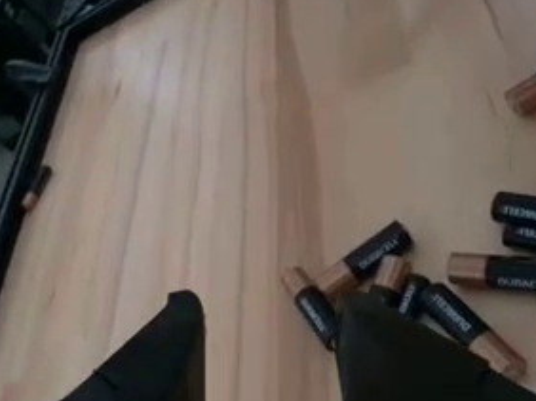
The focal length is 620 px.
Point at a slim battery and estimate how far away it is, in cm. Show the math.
Position in the image: (451, 312)
Edge pixels: (425, 289), (520, 379)
Apparent span = sqrt((520 - 425)**2 + (379 - 289)**2) = 131 px
True span ~ 5.0 cm
Distance = focal length * true span / apparent span = 620 * 5.0 / 131 = 23.7 cm
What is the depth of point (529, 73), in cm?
31.0
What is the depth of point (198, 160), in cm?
43.2
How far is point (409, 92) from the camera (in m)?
0.35
